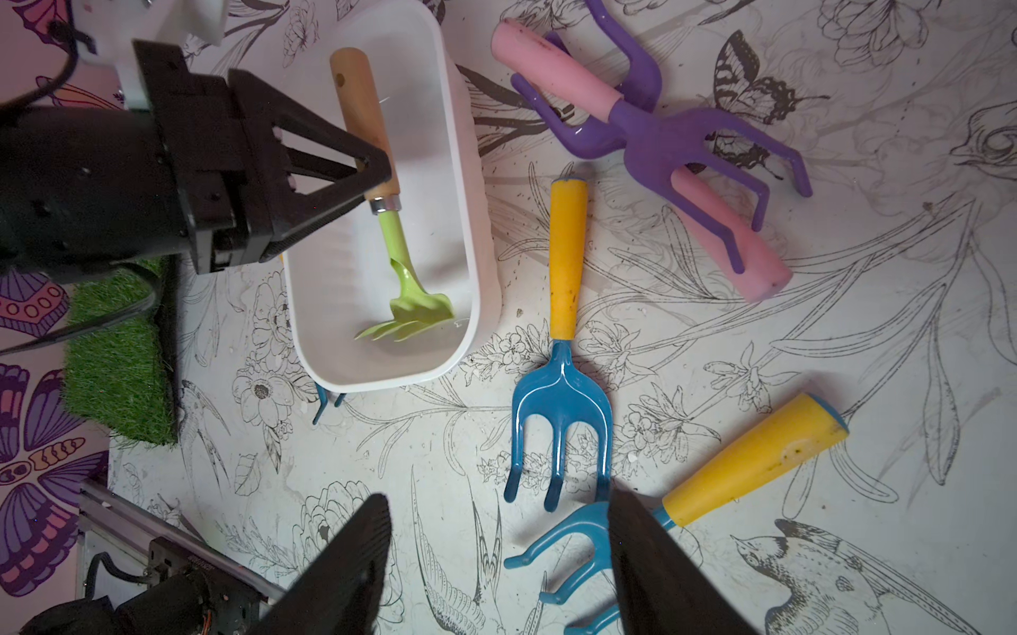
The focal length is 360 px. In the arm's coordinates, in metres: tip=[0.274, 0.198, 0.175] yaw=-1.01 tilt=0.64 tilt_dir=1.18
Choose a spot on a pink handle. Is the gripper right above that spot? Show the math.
Pink handle: pixel (520, 49)
Where the gripper would land: (596, 403)
Error right in the picture ≈ -0.041 m
Error up in the picture ≈ 0.220 m
Picture right, in the arm's axes = (cos(yaw), sin(yaw)) = (cos(-1.01), sin(-1.01)) = (0.532, -0.847)
Picture up, in the arm's axes = (-sin(yaw), cos(yaw)) = (0.847, 0.532)
Move = error right × picture right + error up × picture up = -0.041 × (0.532, -0.847) + 0.220 × (0.847, 0.532) = (0.165, 0.152) m
New position = tip + move = (0.274, 0.198) + (0.165, 0.152) = (0.439, 0.350) m
Length of the move = √(0.165² + 0.152²) = 0.224 m
Lined up (within 0.02 m)? 0.224 ≥ 0.02, so no
